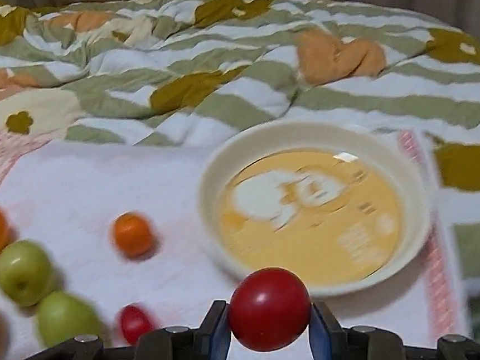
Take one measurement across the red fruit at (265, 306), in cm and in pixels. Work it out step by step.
Actual size ~ 2.7 cm
Edges: (242, 282), (297, 338)
Size in pixels = sqrt((297 - 242)**2 + (338 - 282)**2) = 78 px
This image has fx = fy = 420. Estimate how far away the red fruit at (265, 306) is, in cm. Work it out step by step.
Depth = focal length * actual size / size in pixels = 420 * 2.7 / 78 = 14.5 cm
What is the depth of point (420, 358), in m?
0.09
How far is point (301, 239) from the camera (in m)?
0.35
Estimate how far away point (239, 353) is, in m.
0.29
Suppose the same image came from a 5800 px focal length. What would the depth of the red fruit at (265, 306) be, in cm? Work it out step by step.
Depth = focal length * actual size / size in pixels = 5800 * 2.7 / 78 = 200.8 cm
